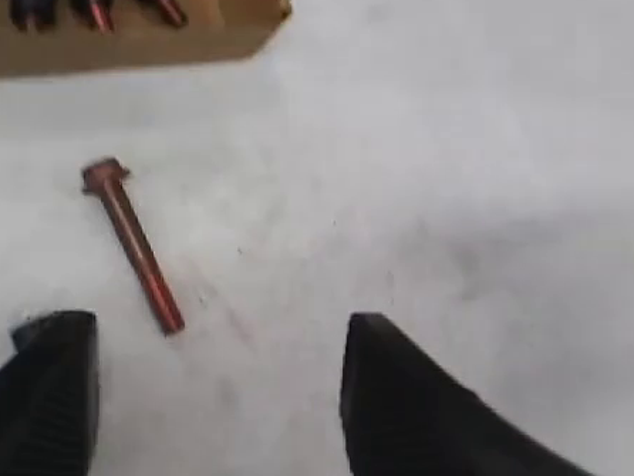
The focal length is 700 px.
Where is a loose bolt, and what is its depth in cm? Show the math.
Pixel: (134, 243)
Endpoints: (95, 162), (184, 321)
Size in the image = √((184 - 95)² + (321 - 162)²) = 182 px
True size ≈ 7.3 cm
Distance from the camera = focal length × true size / size in the image = 700 × 7.3 / 182 = 28.1 cm
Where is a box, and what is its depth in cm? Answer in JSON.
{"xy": [100, 51], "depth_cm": 29.5}
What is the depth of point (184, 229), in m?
0.30
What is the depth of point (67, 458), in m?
0.10
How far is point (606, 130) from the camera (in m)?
0.44
